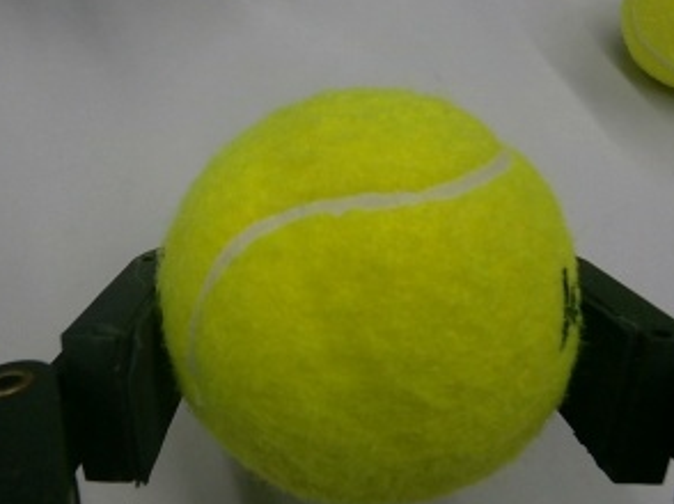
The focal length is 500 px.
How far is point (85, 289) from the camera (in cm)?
13.8
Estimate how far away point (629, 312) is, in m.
0.073
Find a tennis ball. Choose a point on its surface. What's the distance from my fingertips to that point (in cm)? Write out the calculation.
Where the fingertips would meet: at (352, 275), depth ≈ 11.2 cm
Tennis ball: at (370, 294), depth ≈ 5.8 cm
Forward = object depth - fingertip depth = 5.8 - 11.2 = -5.4 cm
Right of the fingertips ≈ -0.2 cm
Down from the fingertips ≈ -0.1 cm
Straight-line distance = √(forward² + right² + down²) = √((-5.4)² + (-0.2)² + (-0.1)²) = 5.4 cm
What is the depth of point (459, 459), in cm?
6.3
